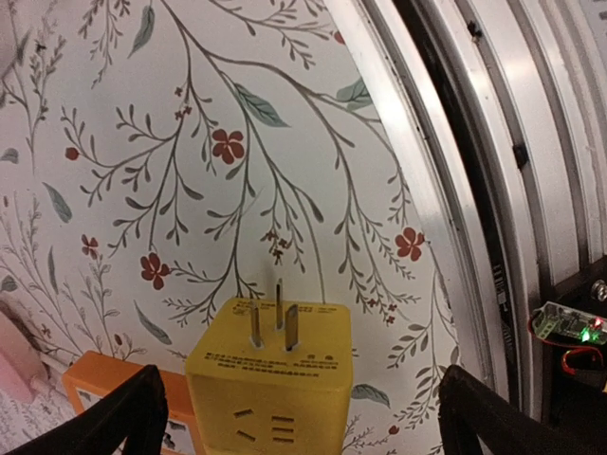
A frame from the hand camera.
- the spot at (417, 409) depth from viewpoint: 0.163 m
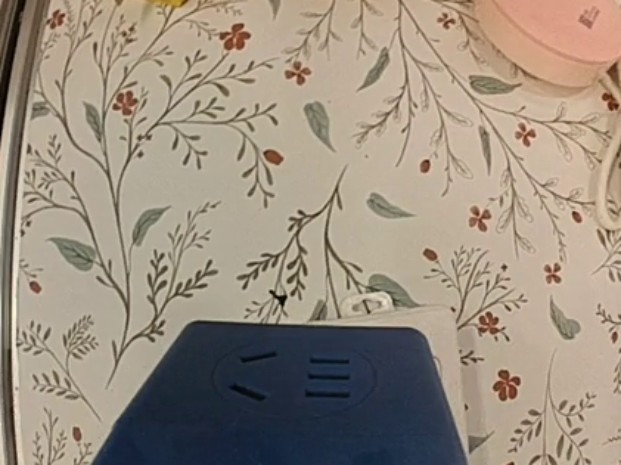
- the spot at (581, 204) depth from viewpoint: 0.274 m
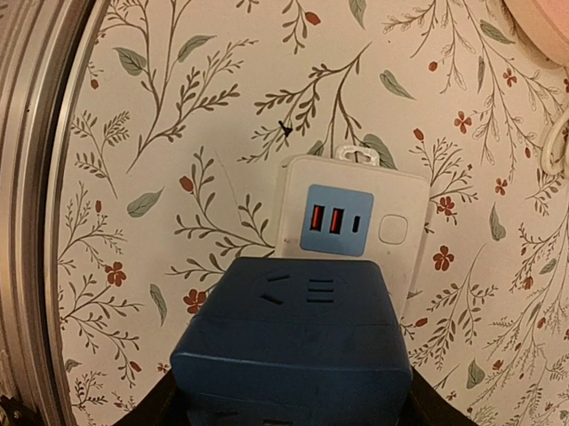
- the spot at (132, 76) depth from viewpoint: 0.172 m
